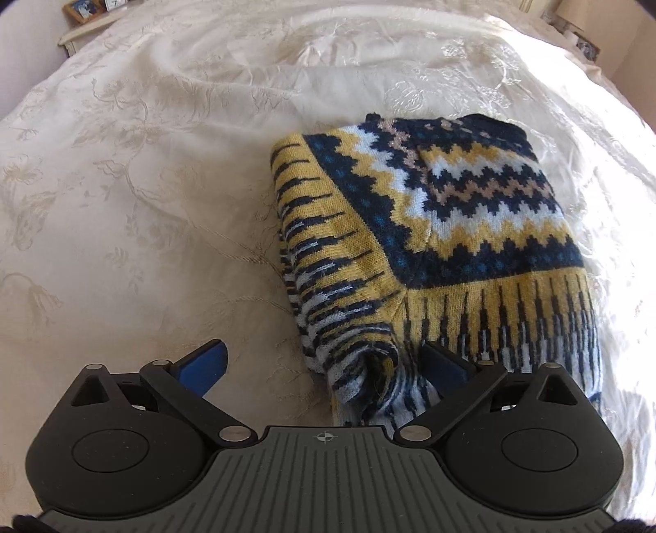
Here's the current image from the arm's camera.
Q: What's the depth of the surface at (555, 187) in this frame?
A: roughly 22.5 centimeters
Q: Estimate how far from the lens the surface at (389, 443) is.
A: roughly 5.8 centimeters
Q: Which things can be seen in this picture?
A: Bed, bedspread, knitted garment, gripper, framed pictures, lamp
Q: Could you estimate how far the bed seen at (143, 184) is from the camera?
A: roughly 17.4 centimeters
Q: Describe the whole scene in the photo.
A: A folded knitted sweater with yellow, navy and white patterns lies on a bed with a pale, shiny, embroidered cover. A dark two-fingered gripper reaches in from the bottom edge. Behind the bed, small pieces of furniture with framed pictures can be partly seen, with a lamp on the right.
Q: Please tell me the depth of the surface at (237, 353) as seen from the camera.
A: roughly 14.5 centimeters
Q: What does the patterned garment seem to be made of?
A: Knitted yarn, perhaps wool
